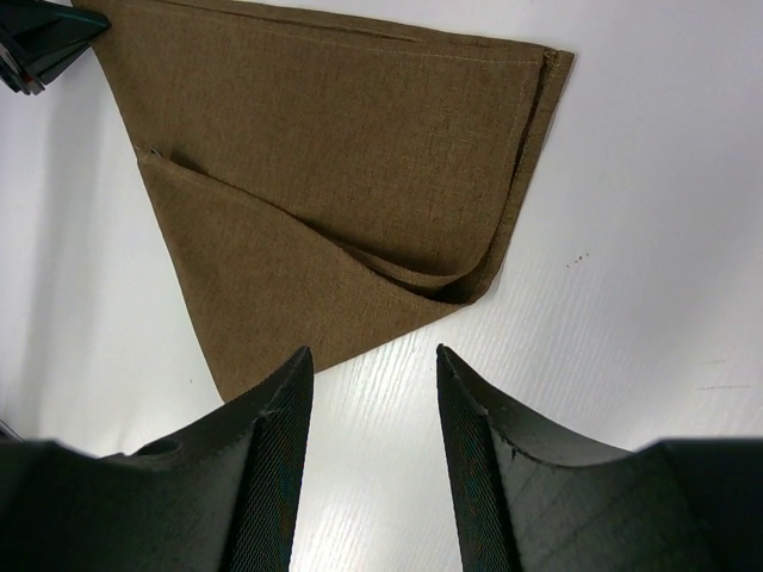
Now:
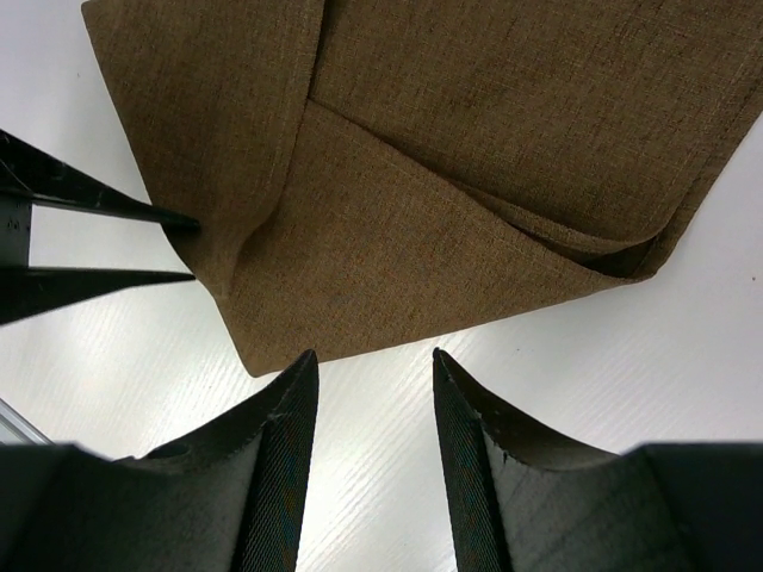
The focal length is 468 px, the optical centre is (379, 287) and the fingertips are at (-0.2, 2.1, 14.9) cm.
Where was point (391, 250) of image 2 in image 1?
[307, 295]
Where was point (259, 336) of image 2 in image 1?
[225, 366]
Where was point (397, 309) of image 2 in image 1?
[312, 338]
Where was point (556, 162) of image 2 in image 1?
[408, 232]
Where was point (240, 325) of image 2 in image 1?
[213, 358]
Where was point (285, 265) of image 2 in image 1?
[242, 312]
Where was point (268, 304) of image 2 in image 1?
[231, 342]
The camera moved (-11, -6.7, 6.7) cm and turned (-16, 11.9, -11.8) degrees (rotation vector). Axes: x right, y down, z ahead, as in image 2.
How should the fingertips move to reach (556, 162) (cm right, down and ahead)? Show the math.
Match in image 1: (408, 232)
Lens distortion: small
With the camera's turn undone = (408, 232) rotated by (16, -11.9, 11.8) degrees = (335, 88)
Disparity in x = 335 - 556 = -221 px
Pixels from centre = 335 - 379 = -44 px
Depth = (focal length * move right - pixels from centre * move ahead) / disparity = (468 * (-11) - (-44) * 6.7) / (-221) = (-5148 - (-294.8)) / (-221) = -4853.2 / (-221) = 22.0 cm
Right of the camera = (x - centre x) * depth / focal length = (556 - 379) * 22.0 / 468 = 8.3 cm
Down from the camera = (y - centre y) * depth / focal length = (162 - 287) * 22.0 / 468 = -5.9 cm
From the fingertips = (right, down, depth) - fingertips = (8.3, -5.9, 22.0) - (-0.2, 2.1, 14.9) = (8.5, -8.0, 7.1) cm
Between the fingers? no
